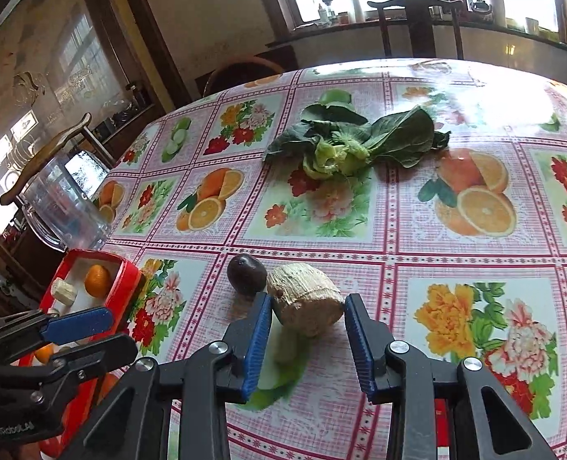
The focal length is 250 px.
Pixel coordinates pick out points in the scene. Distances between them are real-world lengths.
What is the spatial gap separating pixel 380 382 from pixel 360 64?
368mm

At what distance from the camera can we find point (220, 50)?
52.47 inches

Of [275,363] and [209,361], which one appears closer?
[209,361]

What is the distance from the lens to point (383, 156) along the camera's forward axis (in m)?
0.193

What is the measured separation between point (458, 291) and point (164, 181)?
0.356 m

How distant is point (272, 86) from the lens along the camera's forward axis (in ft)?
1.052

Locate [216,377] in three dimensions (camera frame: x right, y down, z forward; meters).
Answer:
(-0.022, 0.046, 0.068)

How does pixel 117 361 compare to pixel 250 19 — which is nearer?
pixel 117 361

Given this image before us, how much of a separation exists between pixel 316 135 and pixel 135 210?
0.907 feet

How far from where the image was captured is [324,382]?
0.110 meters

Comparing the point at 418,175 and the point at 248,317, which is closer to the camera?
the point at 248,317

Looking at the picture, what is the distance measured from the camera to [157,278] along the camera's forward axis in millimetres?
208

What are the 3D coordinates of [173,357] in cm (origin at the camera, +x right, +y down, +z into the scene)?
(-7.7, 8.6, 14.8)

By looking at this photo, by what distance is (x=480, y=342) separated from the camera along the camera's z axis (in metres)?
0.090

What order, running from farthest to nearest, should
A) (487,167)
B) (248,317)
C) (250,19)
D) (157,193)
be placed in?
(250,19) → (157,193) → (487,167) → (248,317)

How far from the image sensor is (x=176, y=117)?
0.387 meters

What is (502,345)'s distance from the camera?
3.25 inches

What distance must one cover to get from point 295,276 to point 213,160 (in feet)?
0.754

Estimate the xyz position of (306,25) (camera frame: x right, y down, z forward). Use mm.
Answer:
(97, -1169, 1090)

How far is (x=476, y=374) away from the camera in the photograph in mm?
52

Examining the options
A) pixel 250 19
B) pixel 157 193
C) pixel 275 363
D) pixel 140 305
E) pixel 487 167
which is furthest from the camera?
pixel 250 19

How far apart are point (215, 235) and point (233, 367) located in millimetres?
154

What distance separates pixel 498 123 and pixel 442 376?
243 millimetres
